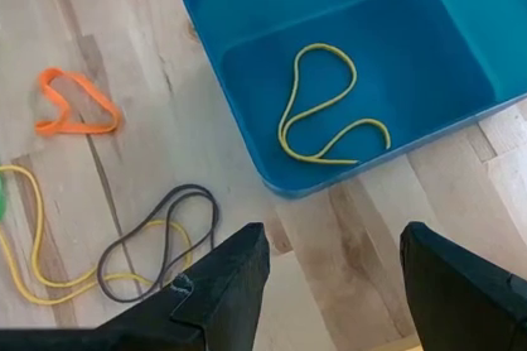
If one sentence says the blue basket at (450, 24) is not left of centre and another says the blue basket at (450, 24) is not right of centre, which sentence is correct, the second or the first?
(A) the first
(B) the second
A
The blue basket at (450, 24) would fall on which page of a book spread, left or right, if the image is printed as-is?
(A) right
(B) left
A
